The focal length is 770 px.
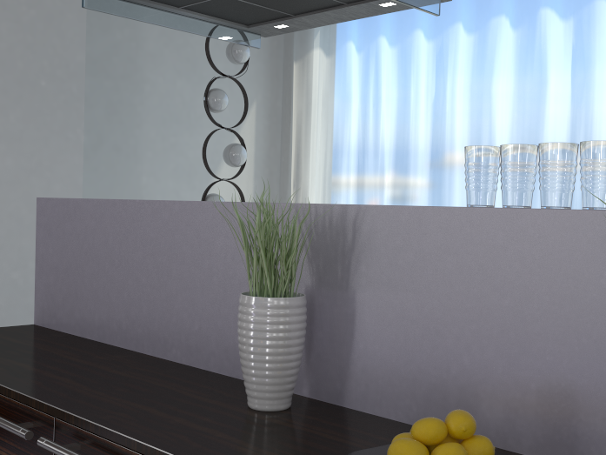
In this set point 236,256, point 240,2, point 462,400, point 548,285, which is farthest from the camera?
point 240,2

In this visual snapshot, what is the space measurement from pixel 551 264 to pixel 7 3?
337 centimetres

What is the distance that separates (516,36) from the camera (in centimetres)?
464

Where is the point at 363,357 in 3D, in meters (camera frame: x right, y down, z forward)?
(0.13, 0.28, 1.66)

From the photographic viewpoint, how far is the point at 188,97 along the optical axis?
224 inches

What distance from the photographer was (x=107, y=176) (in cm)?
525

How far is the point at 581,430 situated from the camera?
51.1 inches

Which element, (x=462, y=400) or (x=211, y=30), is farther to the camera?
(x=211, y=30)

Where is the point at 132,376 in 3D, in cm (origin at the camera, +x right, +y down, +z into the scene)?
(-43, 37, 196)

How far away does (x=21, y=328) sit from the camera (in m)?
2.67

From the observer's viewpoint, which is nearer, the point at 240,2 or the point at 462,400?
the point at 462,400

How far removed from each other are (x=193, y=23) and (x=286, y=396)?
6.17 ft

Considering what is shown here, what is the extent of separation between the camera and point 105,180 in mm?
5246

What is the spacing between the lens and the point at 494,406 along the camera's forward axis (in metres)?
1.42

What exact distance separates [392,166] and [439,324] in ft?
12.7

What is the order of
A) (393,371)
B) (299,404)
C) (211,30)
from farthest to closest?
(211,30) → (299,404) → (393,371)

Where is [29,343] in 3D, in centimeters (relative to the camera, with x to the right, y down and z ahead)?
(-83, 35, 239)

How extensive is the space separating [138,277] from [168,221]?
0.73 ft

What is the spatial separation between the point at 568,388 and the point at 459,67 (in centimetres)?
396

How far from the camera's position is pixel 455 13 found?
505 centimetres

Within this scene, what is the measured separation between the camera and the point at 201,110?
5.77 m

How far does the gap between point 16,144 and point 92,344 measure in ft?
6.24
